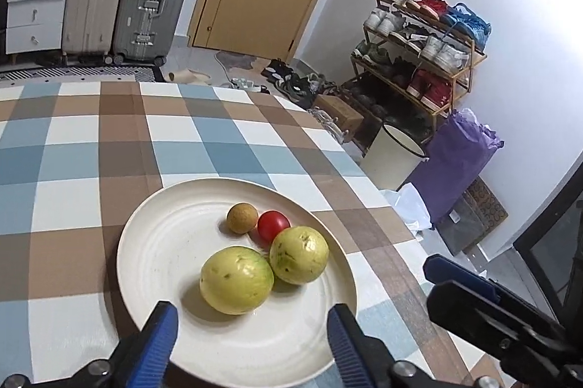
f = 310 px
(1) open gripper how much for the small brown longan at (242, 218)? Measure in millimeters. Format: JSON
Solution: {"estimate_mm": 29}
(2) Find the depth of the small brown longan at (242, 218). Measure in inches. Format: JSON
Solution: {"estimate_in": 11.5}
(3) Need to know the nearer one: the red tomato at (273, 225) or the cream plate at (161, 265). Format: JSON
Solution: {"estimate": "cream plate"}
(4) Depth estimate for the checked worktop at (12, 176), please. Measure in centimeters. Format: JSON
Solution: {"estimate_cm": 25.4}
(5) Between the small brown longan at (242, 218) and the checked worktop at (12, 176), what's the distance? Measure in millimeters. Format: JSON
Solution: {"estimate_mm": 257}
